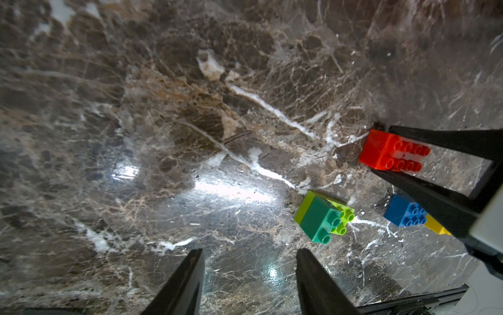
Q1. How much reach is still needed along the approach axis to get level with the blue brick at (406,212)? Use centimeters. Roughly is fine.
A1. 10 centimeters.

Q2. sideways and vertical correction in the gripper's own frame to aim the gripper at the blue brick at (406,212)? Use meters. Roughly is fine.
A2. Move 0.19 meters right and 0.06 meters down.

